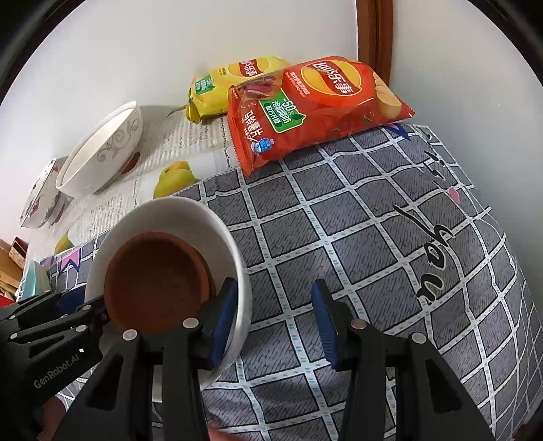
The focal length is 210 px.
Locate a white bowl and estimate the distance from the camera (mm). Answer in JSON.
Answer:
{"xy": [190, 217], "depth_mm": 121}

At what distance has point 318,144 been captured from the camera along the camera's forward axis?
0.655ft

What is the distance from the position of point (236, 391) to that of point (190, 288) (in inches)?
3.06

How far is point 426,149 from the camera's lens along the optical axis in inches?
6.90

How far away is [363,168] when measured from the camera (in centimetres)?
17.7

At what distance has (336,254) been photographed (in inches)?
5.58

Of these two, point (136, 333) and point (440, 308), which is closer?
point (136, 333)

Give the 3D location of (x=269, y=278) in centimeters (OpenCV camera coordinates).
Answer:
(-0.5, 3.3, 14.3)

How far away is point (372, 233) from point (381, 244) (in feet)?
0.037

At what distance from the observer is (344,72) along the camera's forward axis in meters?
0.164

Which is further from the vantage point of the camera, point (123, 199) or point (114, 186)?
point (114, 186)

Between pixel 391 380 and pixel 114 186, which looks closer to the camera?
pixel 391 380

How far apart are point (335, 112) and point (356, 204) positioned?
8.8 cm

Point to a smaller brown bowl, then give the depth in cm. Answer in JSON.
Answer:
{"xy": [156, 275], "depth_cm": 11.3}

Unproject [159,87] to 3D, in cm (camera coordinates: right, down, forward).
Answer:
(-21.8, -27.1, 27.7)

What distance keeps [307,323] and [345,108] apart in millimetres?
184

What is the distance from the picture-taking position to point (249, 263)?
15.1 cm

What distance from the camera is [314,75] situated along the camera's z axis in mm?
167

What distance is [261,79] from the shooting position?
17.0 cm
